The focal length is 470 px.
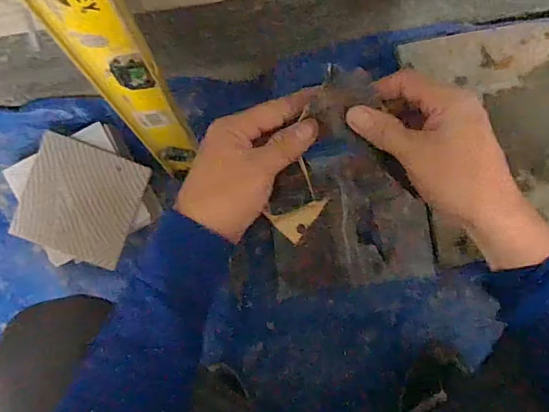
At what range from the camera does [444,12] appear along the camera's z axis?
1.964 ft

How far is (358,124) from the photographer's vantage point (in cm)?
35.6

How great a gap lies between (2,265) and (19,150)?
17.1 centimetres

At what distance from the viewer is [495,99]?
68.4 centimetres

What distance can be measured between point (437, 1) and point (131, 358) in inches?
20.48

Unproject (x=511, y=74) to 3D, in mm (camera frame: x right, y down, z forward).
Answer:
(347, -191, 677)

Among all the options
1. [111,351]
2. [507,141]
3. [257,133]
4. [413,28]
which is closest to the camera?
[257,133]

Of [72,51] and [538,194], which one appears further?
[538,194]

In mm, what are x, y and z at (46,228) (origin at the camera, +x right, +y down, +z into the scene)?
(-309, 31, 653)

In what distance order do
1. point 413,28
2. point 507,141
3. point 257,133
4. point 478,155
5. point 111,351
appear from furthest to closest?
point 507,141 > point 413,28 > point 111,351 > point 257,133 > point 478,155

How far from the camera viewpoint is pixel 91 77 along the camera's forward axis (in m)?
0.399

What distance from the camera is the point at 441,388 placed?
0.418m

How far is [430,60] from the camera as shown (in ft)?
2.274

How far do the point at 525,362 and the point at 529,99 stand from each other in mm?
446

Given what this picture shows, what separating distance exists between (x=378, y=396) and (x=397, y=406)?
0.019 meters

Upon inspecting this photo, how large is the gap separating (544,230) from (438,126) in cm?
10.1

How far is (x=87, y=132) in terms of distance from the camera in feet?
2.119

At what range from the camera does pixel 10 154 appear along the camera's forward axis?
703 millimetres

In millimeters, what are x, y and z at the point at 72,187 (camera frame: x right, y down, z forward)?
(-272, -24, 650)

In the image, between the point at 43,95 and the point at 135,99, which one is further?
the point at 43,95

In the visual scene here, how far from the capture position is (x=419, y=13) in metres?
0.589

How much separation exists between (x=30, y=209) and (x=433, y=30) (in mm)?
595
